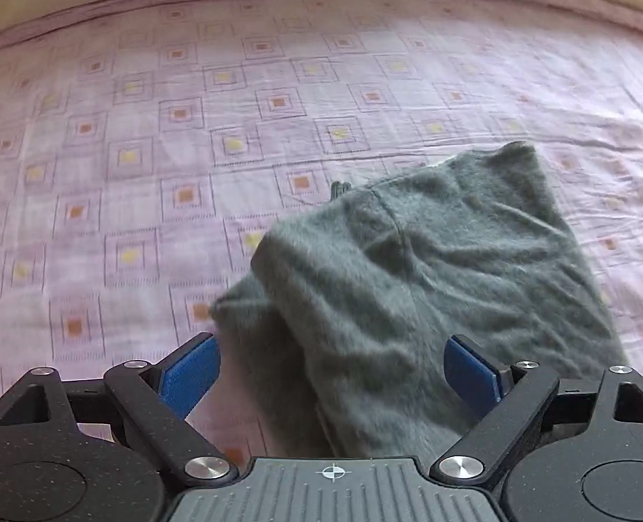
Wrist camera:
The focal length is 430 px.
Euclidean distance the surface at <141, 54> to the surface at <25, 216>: 19.7 cm
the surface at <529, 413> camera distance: 7.2 cm
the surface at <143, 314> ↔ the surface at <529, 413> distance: 22.7 cm
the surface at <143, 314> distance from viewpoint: 24.5 cm
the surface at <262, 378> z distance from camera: 22.9 cm
